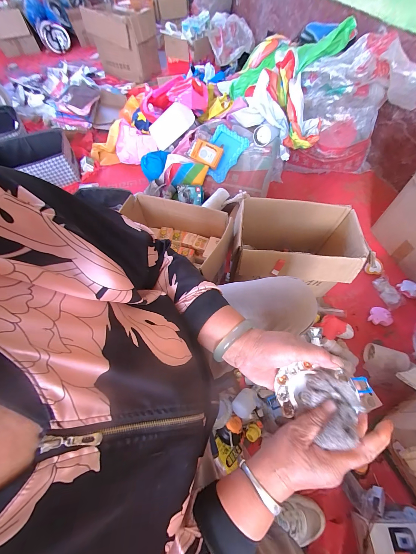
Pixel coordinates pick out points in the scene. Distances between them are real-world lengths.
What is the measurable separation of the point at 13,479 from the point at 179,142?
4.262ft

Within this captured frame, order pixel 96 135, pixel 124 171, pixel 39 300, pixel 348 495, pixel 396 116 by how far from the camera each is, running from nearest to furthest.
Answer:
pixel 39 300 < pixel 348 495 < pixel 396 116 < pixel 124 171 < pixel 96 135

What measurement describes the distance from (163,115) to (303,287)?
1222 millimetres

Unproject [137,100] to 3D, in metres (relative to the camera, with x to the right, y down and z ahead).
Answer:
(-0.508, -1.285, 1.661)

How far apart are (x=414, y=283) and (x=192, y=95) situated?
4.219ft

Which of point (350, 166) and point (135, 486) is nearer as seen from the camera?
point (135, 486)

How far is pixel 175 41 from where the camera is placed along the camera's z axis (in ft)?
6.540

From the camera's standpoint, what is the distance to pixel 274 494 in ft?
0.780

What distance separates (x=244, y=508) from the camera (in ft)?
0.762

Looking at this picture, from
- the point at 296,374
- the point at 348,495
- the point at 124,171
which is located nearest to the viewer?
the point at 296,374

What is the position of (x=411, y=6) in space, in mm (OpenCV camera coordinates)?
(866, -1152, 955)

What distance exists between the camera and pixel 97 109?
177.2 cm

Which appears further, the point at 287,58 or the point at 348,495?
the point at 287,58

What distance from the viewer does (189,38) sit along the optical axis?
1864 millimetres

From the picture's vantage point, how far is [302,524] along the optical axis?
557mm

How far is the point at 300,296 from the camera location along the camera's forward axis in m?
0.416

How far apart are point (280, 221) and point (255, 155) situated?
0.408 meters

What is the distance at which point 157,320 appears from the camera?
0.861 feet

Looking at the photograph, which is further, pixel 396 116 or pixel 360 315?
pixel 396 116

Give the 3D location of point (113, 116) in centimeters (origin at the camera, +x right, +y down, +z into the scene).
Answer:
(-69.9, -119.7, 170.0)

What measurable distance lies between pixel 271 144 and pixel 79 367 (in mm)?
1124

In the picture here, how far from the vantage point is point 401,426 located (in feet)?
1.863

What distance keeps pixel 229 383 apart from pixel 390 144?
141.7cm
